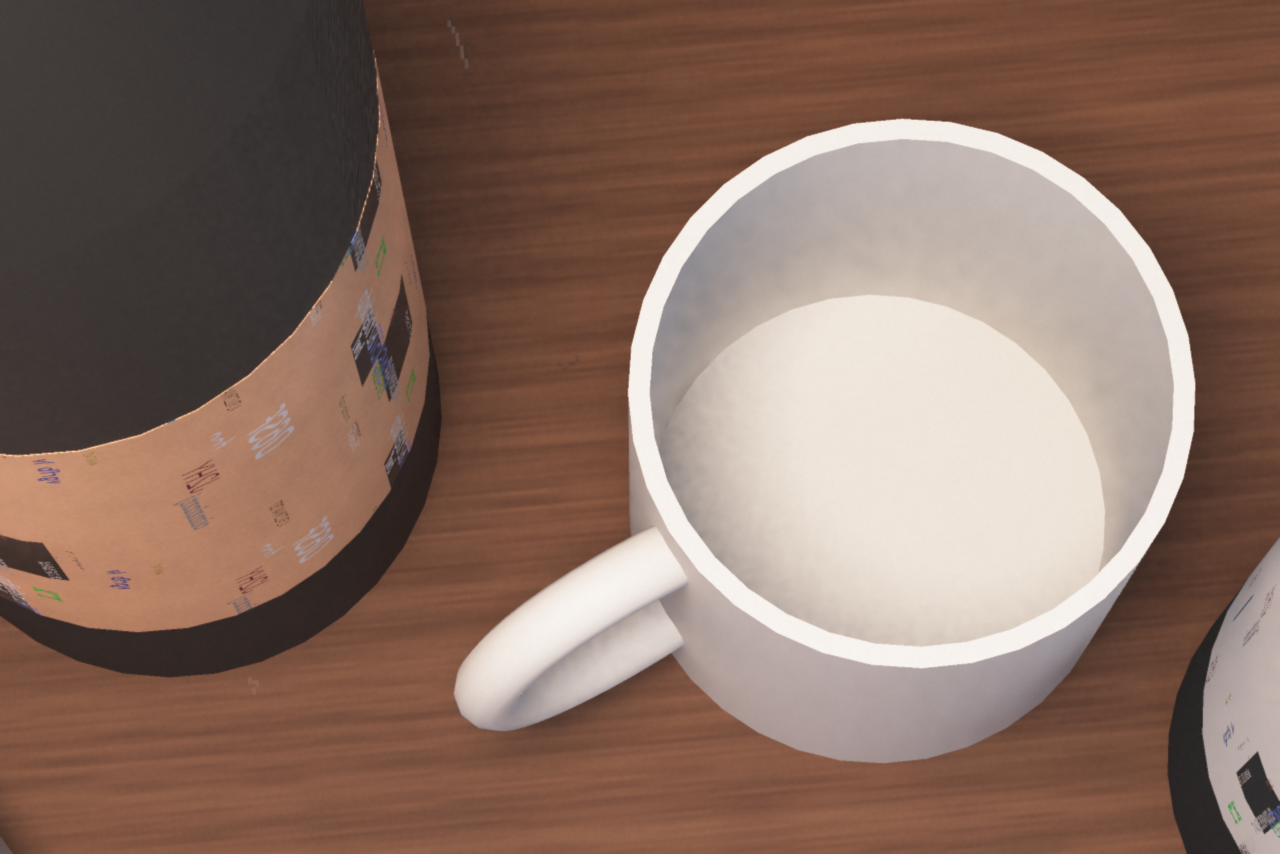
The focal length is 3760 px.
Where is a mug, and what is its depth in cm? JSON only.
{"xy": [874, 451], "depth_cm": 62.1}
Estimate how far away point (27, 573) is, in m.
0.542
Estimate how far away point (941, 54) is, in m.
0.642
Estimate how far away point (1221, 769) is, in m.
0.561
